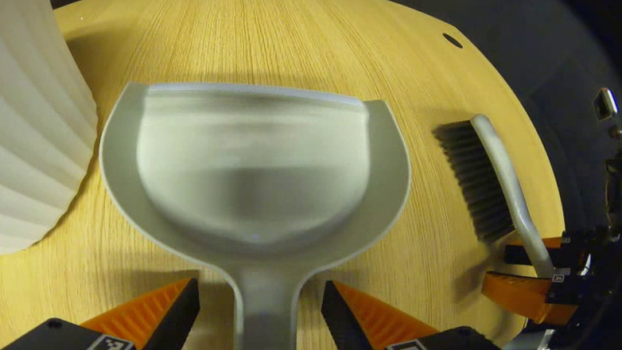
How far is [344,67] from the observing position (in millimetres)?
273

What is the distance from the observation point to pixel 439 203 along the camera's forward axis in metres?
0.23

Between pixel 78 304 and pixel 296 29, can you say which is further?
pixel 296 29

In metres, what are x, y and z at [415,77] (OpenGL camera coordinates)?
(0.149, 0.149, -0.306)

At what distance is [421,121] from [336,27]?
0.19 m

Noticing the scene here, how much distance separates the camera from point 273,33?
0.27m

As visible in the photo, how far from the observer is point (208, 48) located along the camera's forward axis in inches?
9.33

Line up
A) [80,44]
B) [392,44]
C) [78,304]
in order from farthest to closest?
[392,44] → [80,44] → [78,304]

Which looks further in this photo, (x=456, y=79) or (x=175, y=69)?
(x=456, y=79)

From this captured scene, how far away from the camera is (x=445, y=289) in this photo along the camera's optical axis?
0.20 m

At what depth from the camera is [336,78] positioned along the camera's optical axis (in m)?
0.26

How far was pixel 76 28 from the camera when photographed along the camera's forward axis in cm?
19.8

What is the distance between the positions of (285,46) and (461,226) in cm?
29.7

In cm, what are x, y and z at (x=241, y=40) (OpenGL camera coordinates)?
(-7.2, 18.2, -25.4)

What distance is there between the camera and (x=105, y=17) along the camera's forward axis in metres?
0.22

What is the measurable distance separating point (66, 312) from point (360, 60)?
42.9cm

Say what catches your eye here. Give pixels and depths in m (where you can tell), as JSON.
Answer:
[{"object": "broom", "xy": [493, 175]}, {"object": "grey dustpan", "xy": [254, 168]}, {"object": "wooden table", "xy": [258, 24], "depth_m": 0.274}]
